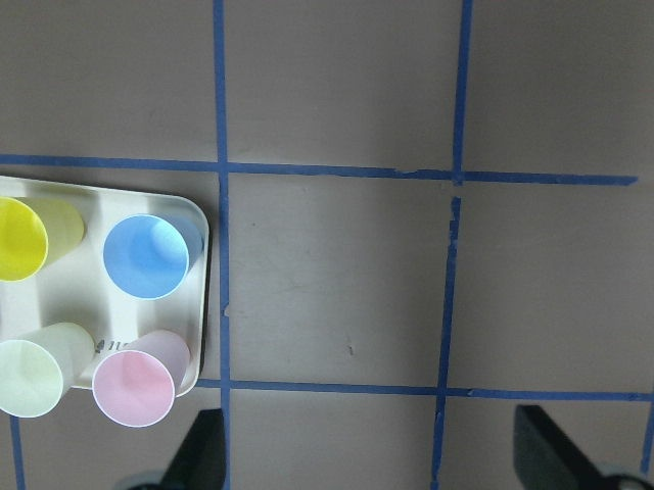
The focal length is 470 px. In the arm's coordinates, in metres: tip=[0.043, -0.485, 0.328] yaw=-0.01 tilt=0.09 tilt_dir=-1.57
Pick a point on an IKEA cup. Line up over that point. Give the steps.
IKEA cup: pixel (42, 362)
Where the gripper would land: (341, 240)
Error right in the picture ≈ -0.285 m
Error up in the picture ≈ -0.106 m
Picture right, in the arm's axes = (cos(yaw), sin(yaw)) = (cos(-0.01), sin(-0.01)) = (1.000, -0.010)
Picture up, in the arm's axes = (-sin(yaw), cos(yaw)) = (0.010, 1.000)
Move = error right × picture right + error up × picture up = -0.285 × (1.000, -0.010) + (-0.106) × (0.010, 1.000) = (-0.286, -0.103) m
Target = tip + move = (0.043, -0.485) + (-0.286, -0.103) = (-0.243, -0.588) m
Length of the move = √((-0.286)² + (-0.103)²) = 0.304 m
Lined up before moving (within 0.02 m)? 0.304 ≥ 0.02, so no
